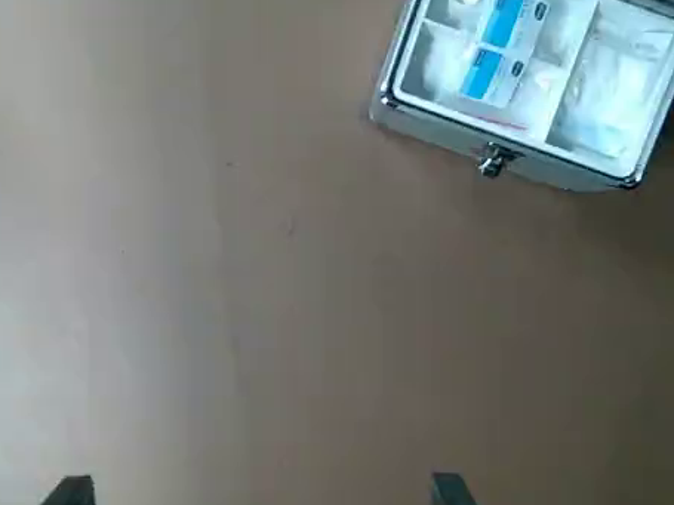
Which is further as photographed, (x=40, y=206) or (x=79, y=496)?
(x=40, y=206)

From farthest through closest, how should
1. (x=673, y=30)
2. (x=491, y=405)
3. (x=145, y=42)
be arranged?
(x=491, y=405)
(x=145, y=42)
(x=673, y=30)

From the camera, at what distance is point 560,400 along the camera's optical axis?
2.208 feet

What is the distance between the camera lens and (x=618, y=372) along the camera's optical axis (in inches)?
26.54

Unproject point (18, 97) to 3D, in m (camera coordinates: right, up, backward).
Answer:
(-0.354, 0.173, -0.619)

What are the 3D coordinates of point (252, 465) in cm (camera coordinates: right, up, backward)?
(-10.0, -25.2, -66.0)

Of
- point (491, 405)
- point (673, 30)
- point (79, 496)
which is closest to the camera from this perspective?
point (79, 496)

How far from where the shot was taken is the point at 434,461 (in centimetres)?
67.0

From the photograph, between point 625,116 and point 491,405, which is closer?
point 625,116

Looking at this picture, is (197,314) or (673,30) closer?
(673,30)

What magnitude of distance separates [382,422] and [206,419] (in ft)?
0.675

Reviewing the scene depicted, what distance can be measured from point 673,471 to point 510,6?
55.7 cm

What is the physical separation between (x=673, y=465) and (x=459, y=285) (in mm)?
335

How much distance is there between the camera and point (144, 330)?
0.643m

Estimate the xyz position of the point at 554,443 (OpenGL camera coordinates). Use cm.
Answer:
(25.4, -22.4, -67.6)

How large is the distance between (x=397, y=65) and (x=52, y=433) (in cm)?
55.7

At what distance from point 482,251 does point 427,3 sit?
10.60 inches

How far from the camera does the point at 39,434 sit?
644 millimetres

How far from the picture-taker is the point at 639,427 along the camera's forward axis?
680mm

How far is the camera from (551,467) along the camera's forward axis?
26.67 inches

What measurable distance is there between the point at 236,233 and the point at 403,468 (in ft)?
1.107

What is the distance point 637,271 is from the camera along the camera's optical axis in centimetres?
66.7

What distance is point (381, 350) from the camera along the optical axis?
65.9cm
